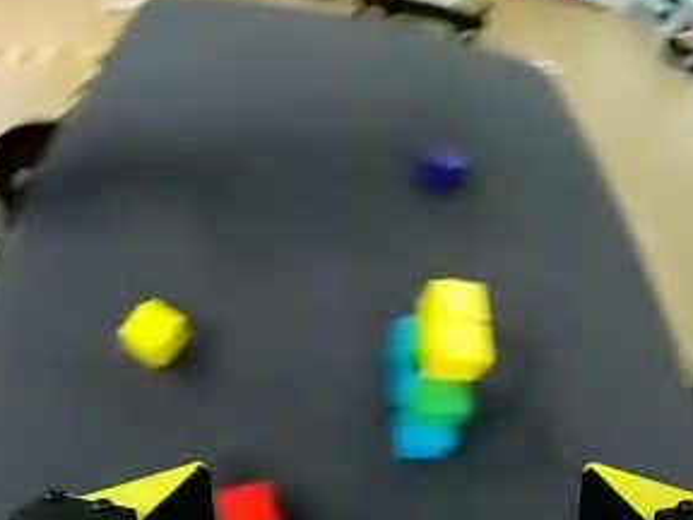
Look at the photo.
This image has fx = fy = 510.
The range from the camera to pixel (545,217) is 0.54 m.
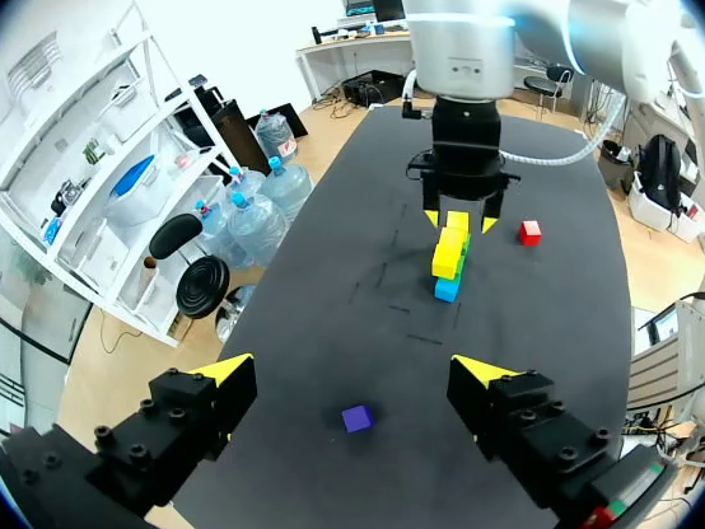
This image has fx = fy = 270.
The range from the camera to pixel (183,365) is 1.27 m.
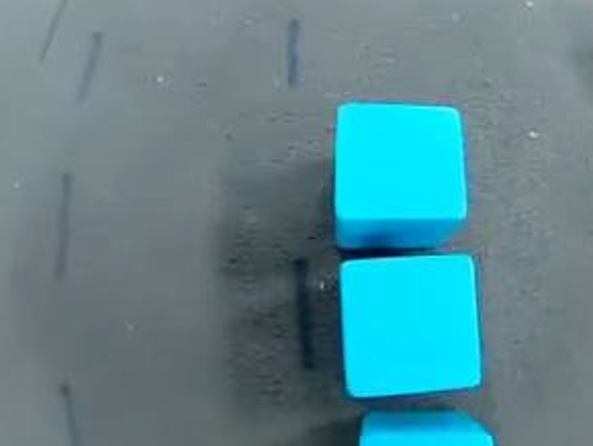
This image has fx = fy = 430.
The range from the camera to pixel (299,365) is 0.12 m.
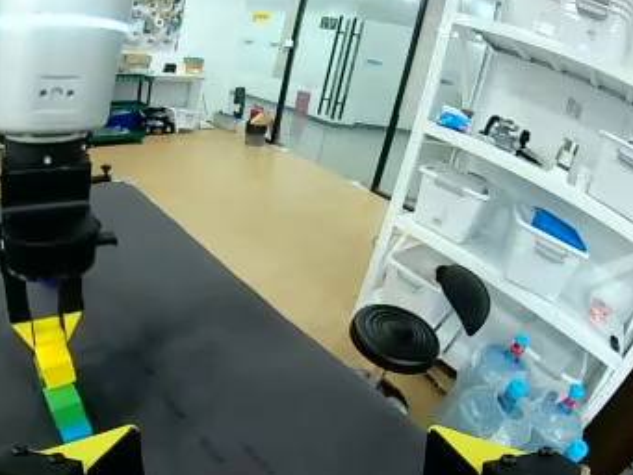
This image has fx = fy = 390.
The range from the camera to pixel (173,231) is 0.71 m.
